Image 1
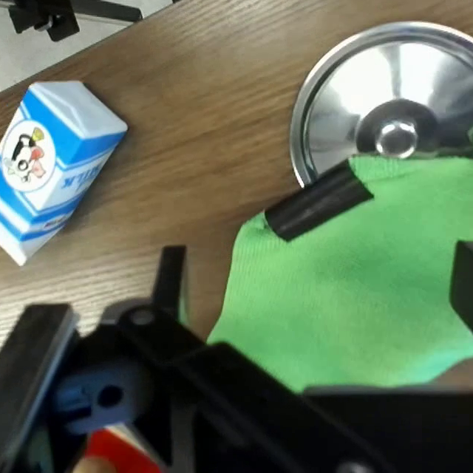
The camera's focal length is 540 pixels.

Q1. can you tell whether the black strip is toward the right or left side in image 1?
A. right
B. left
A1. A.

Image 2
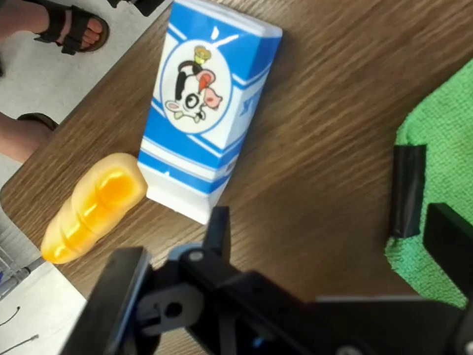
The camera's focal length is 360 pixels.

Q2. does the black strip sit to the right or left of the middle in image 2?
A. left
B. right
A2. B.

